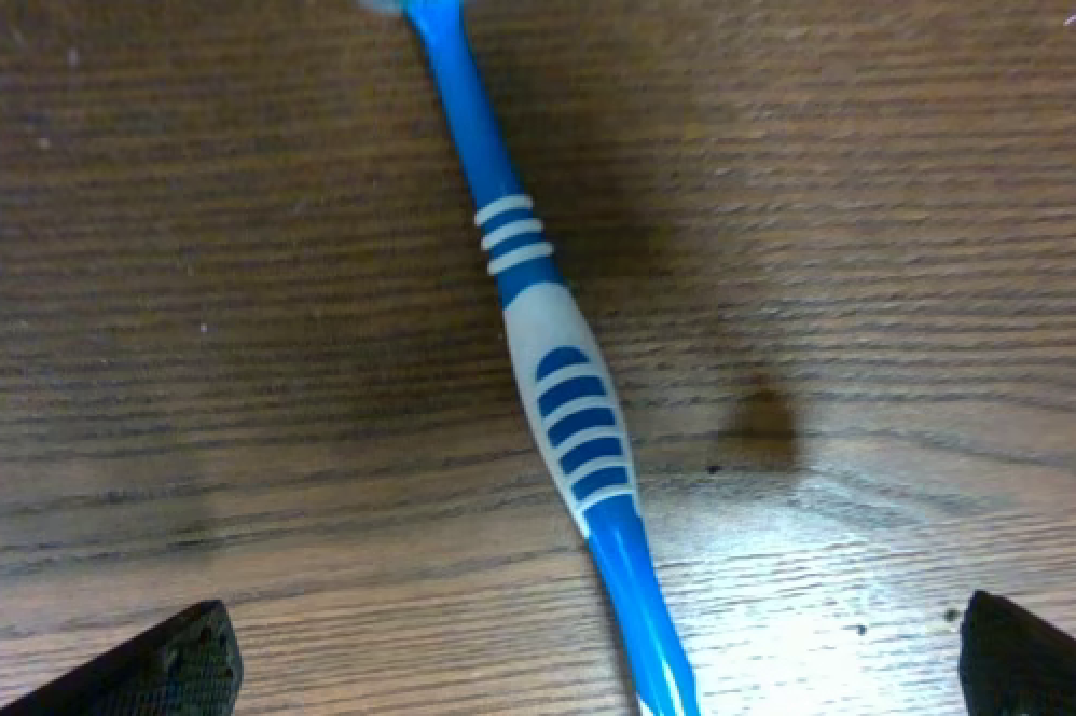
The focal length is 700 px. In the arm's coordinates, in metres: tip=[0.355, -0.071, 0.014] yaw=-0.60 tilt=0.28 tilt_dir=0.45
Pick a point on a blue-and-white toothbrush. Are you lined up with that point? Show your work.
Blue-and-white toothbrush: at (559, 363)
Where the gripper would land: (554, 567)
Offset right in the picture: about -0.001 m
Offset up in the picture: about 0.037 m
Picture right, in the arm's axes = (cos(yaw), sin(yaw)) = (cos(-0.60), sin(-0.60)) = (0.825, -0.565)
Picture up, in the arm's axes = (-sin(yaw), cos(yaw)) = (0.565, 0.825)
Move = offset right * picture right + offset up * picture up = -0.001 * (0.825, -0.565) + 0.037 * (0.565, 0.825) = (0.020, 0.031) m
Goal = tip + move = (0.355, -0.071) + (0.020, 0.031) = (0.375, -0.040) m
Distance to move = sqrt(0.020^2 + 0.031^2) = 0.037 m
Lined up (within 0.02 m)? 0.037 >= 0.02, so no
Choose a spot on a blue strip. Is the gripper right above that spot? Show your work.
Blue strip: at (587, 419)
Where the gripper would land: (554, 567)
Offset right in the picture: about 0.003 m
Offset up in the picture: about 0.029 m
Picture right, in the arm's axes = (cos(yaw), sin(yaw)) = (cos(-0.60), sin(-0.60)) = (0.825, -0.565)
Picture up, in the arm's axes = (-sin(yaw), cos(yaw)) = (0.565, 0.825)
Move = offset right * picture right + offset up * picture up = 0.003 * (0.825, -0.565) + 0.029 * (0.565, 0.825) = (0.019, 0.022) m
Goal = tip + move = (0.355, -0.071) + (0.019, 0.022) = (0.374, -0.049) m
Distance to move = sqrt(0.019^2 + 0.022^2) = 0.029 m
Lined up (within 0.02 m)? 0.029 >= 0.02, so no
